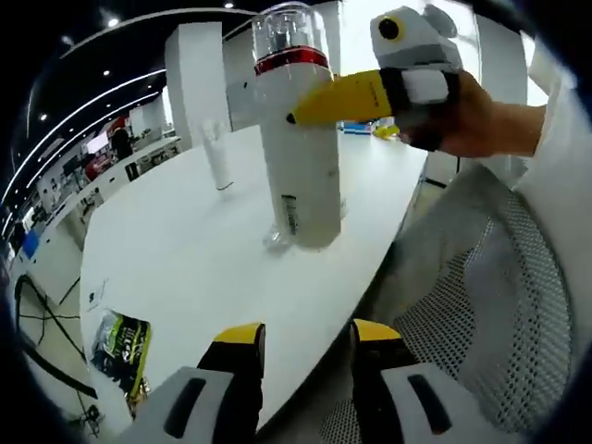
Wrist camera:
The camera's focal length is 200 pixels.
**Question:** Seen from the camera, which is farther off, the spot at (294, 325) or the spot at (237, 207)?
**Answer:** The spot at (237, 207) is the more distant one.

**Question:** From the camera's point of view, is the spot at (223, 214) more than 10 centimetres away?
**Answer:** Yep.

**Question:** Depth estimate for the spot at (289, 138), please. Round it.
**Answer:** About 9 centimetres.

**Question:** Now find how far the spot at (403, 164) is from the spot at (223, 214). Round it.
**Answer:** That's roughly 52 centimetres.

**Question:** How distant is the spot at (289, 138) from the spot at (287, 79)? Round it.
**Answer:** Approximately 3 centimetres.

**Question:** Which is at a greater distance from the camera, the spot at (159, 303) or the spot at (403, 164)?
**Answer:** That would be the spot at (403, 164).

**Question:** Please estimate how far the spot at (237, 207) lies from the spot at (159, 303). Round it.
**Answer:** They're about 24 centimetres apart.

